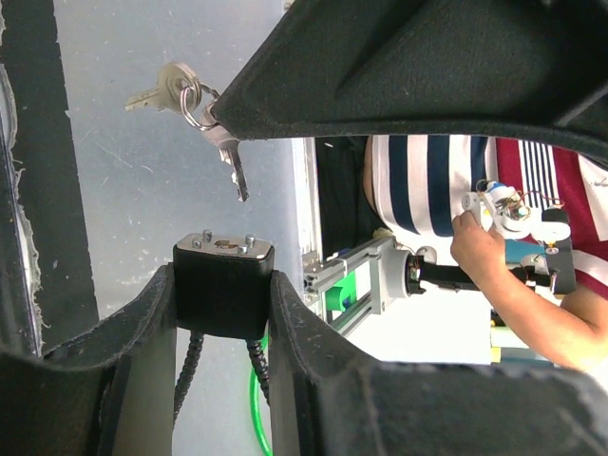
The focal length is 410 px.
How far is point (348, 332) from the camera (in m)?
0.775
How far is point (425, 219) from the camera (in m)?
0.903
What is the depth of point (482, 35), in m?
0.093
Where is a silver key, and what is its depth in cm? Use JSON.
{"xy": [176, 75], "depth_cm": 11.7}
